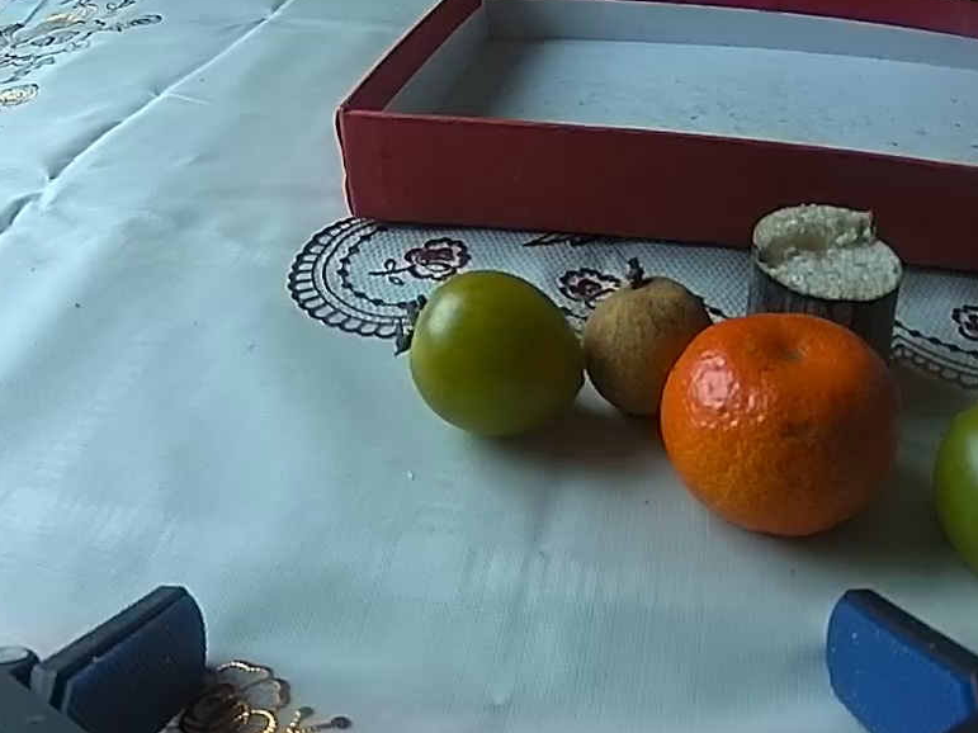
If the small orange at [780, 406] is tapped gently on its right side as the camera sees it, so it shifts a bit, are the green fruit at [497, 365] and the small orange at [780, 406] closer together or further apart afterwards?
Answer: closer together
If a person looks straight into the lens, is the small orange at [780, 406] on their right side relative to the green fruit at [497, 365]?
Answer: no
